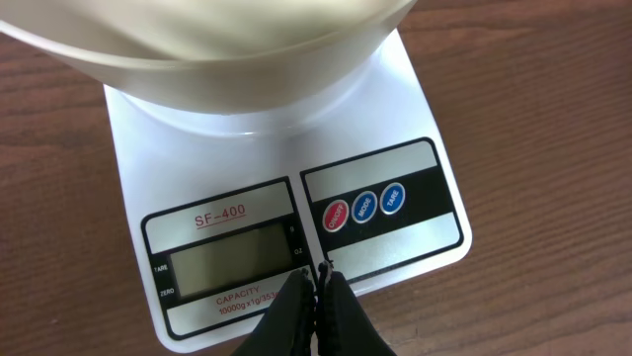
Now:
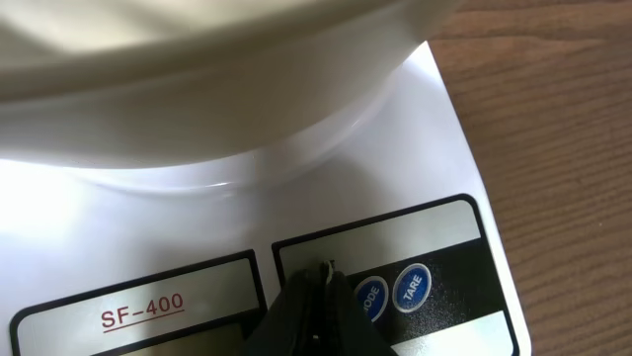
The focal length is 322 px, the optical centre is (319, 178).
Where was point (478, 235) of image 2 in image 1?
[435, 164]
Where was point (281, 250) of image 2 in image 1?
[306, 176]
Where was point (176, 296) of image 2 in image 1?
[240, 206]
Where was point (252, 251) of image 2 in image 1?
[287, 177]
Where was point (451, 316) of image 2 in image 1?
[417, 216]
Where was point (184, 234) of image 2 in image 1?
[243, 167]
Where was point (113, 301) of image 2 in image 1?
[201, 209]
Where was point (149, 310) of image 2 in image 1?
[224, 215]
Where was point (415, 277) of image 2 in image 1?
[394, 191]
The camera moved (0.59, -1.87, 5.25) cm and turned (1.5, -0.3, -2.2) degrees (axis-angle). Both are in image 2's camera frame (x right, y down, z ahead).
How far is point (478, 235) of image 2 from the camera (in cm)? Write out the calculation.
In image 1: (435, 164)
Lens distortion: small
With the camera's turn undone = (435, 164) rotated by (-1.5, 0.3, 2.2) degrees = (437, 177)
Disparity in y = 177 - 235 = -58 px
Pixels from centre = 177 - 178 = -1 px
Depth = (focal length * move down - pixels from centre * move ahead) / disparity = (322 * (-1.87) - (-1) * 5.25) / (-58) = (-602.14 - (-5.25)) / (-58) = -596.89 / (-58) = 10.3 cm
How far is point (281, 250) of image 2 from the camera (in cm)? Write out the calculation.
In image 1: (306, 176)
Lens distortion: small
With the camera's turn undone = (306, 176) rotated by (-1.5, 0.3, 2.2) degrees = (308, 184)
Disparity in y = 184 - 250 = -66 px
Pixels from centre = 184 - 178 = 6 px
Depth = (focal length * move down - pixels from centre * move ahead) / disparity = (322 * (-1.87) - 6 * 5.25) / (-66) = (-602.14 - 31.5) / (-66) = -633.64 / (-66) = 9.6 cm
